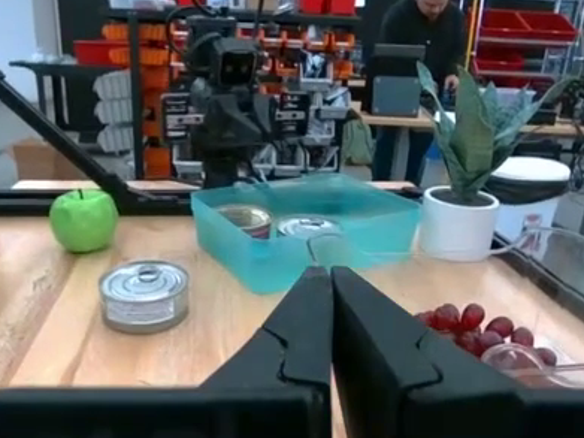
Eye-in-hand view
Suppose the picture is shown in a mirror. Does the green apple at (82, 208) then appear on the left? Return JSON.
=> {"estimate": "no"}
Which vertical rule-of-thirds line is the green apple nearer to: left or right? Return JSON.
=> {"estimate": "left"}
